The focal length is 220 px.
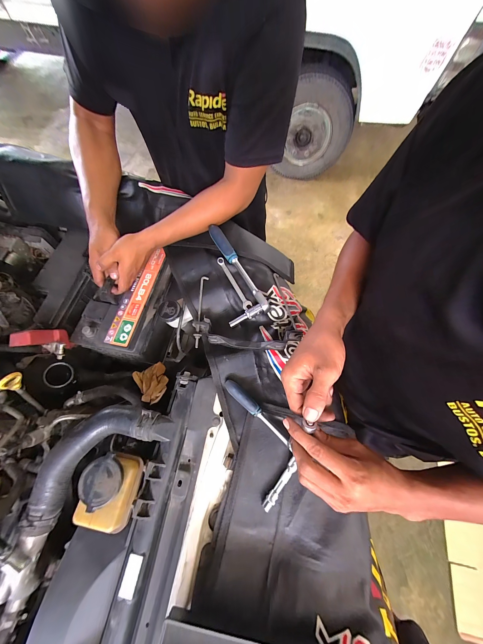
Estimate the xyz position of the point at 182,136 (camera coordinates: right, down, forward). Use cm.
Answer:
(-11.6, -36.3, 42.6)

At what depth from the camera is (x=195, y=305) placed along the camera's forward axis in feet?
1.57

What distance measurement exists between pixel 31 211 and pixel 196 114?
464 mm

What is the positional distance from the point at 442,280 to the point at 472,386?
9.8 centimetres

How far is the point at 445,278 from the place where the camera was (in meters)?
0.18

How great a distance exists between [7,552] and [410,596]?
60.96 inches

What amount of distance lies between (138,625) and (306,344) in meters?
0.46

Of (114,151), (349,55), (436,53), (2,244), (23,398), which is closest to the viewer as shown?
(23,398)

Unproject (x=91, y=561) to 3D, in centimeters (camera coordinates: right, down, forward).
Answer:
(-23.0, 36.7, 33.2)

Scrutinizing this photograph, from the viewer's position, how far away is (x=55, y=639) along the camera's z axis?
0.30 meters

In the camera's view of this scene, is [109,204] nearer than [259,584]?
No

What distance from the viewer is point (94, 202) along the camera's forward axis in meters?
0.43

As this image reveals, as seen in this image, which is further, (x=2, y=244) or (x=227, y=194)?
(x=2, y=244)

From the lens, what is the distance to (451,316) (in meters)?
0.19

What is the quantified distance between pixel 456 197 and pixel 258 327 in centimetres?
34.8

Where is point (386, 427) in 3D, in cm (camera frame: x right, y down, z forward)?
(25.3, 18.5, 38.0)

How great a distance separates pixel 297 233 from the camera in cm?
198.6

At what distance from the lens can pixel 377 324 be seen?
0.29 meters

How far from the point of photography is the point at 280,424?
0.40 metres

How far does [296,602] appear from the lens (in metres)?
0.31

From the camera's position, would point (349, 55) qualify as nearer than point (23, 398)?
No

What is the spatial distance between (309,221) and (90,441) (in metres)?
2.22

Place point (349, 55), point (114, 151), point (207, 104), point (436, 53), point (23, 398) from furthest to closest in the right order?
point (349, 55) > point (436, 53) > point (114, 151) > point (23, 398) > point (207, 104)
